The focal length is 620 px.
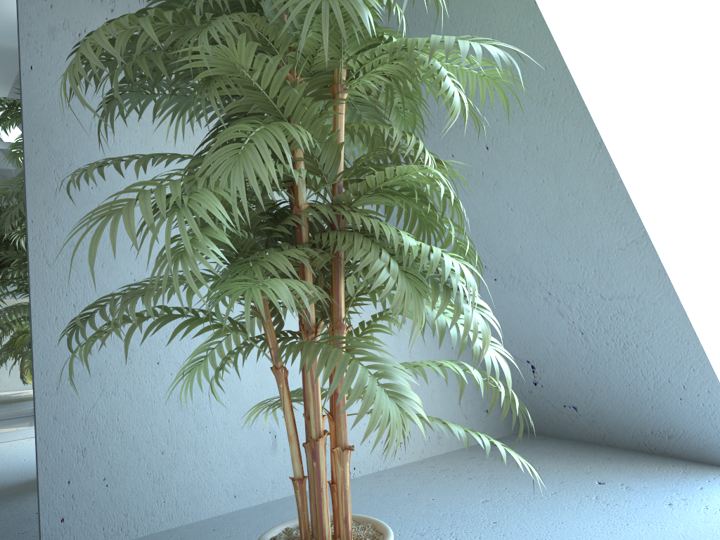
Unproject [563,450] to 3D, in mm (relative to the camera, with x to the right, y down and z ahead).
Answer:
(915, 810, 2802)

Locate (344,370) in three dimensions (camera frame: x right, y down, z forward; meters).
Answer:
(-0.03, 0.17, 1.06)

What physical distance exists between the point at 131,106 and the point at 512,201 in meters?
1.36

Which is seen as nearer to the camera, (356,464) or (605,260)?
(605,260)

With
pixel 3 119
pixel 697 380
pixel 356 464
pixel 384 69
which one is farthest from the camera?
pixel 356 464

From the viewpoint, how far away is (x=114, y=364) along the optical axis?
2.06 meters

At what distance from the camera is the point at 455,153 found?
2.26 meters

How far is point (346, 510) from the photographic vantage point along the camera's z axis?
1252 mm

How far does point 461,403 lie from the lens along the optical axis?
9.75 ft

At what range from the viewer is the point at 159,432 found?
2132 millimetres

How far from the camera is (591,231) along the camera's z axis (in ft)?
6.87

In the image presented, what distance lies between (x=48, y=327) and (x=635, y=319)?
198 cm

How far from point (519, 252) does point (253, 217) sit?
140 cm

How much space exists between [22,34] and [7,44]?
56mm

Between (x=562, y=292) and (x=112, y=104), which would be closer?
(x=112, y=104)

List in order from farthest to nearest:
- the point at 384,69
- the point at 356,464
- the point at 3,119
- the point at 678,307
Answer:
the point at 356,464 → the point at 678,307 → the point at 3,119 → the point at 384,69

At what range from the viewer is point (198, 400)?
7.28 ft

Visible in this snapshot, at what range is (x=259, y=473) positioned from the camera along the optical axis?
7.66 ft

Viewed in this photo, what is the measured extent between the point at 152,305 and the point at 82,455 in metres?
0.52

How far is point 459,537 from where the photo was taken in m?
1.89

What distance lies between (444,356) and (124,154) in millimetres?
1655

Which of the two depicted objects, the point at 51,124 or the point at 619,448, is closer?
the point at 51,124

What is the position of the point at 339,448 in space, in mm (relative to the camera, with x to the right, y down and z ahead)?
(-41, 356, 1246)
